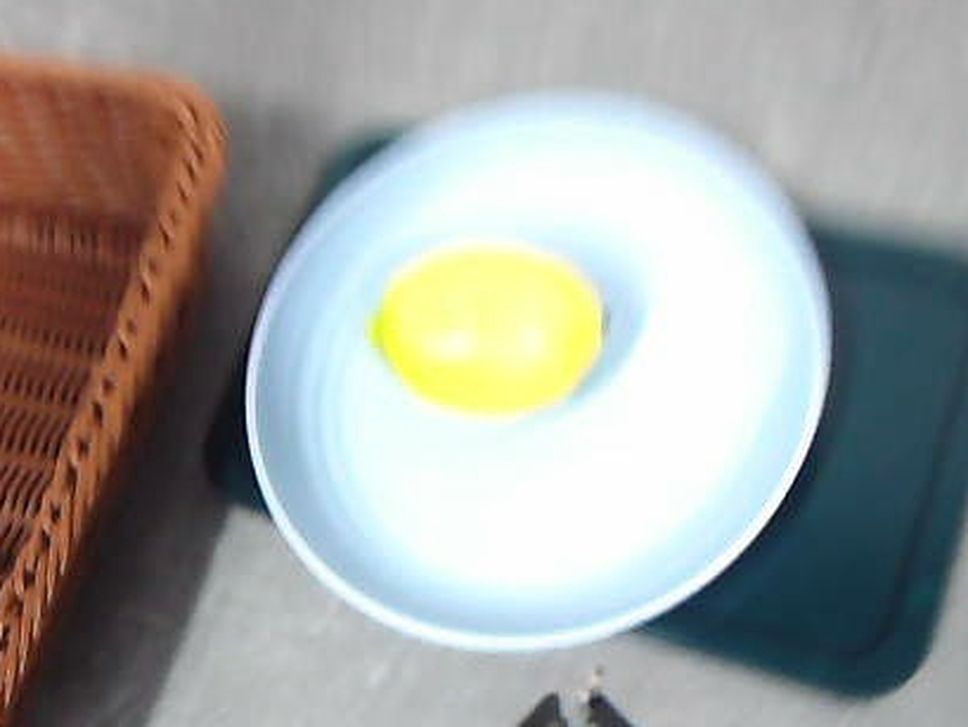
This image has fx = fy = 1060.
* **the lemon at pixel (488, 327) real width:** 5 cm
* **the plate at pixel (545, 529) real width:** 19 cm
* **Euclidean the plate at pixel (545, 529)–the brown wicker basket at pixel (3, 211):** 26 cm
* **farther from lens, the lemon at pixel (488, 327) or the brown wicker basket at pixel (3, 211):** the brown wicker basket
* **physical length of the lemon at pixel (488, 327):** 7 cm
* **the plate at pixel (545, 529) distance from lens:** 36 cm
